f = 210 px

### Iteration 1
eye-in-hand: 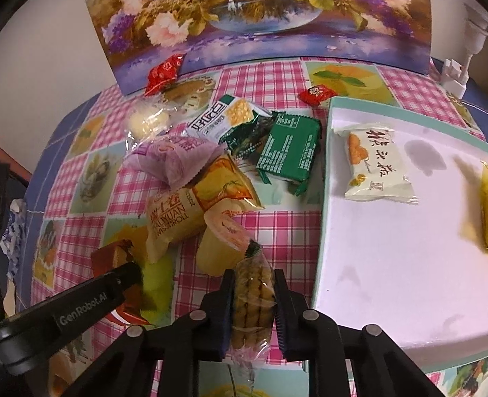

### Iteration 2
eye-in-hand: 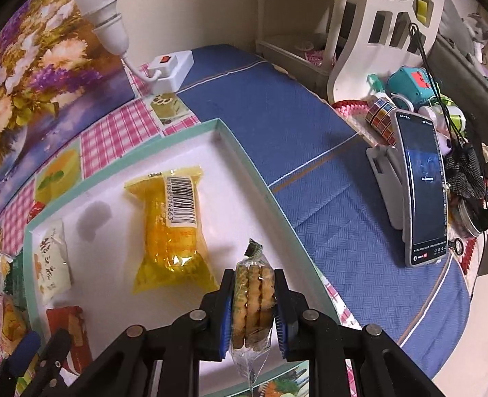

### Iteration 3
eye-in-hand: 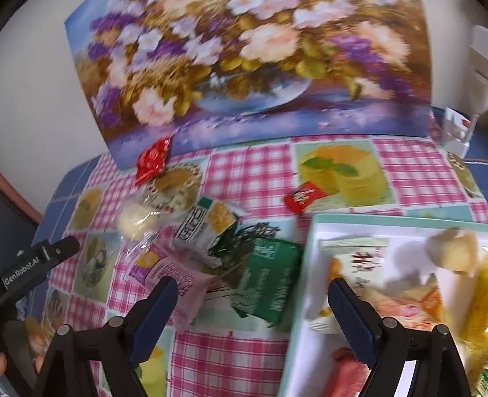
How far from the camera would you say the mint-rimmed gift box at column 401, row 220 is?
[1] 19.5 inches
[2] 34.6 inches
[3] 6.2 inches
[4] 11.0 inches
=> [3] 6.2 inches
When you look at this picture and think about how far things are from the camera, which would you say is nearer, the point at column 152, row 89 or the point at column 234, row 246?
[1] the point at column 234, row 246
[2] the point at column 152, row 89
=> [1] the point at column 234, row 246
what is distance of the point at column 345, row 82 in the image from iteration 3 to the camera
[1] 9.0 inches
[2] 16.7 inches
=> [1] 9.0 inches
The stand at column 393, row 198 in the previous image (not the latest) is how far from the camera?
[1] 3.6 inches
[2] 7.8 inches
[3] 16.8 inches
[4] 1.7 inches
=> [2] 7.8 inches
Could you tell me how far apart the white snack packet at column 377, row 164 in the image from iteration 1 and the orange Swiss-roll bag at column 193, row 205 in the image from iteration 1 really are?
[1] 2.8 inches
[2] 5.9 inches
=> [2] 5.9 inches
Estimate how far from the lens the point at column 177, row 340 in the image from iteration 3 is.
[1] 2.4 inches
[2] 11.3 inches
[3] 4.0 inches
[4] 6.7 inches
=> [4] 6.7 inches
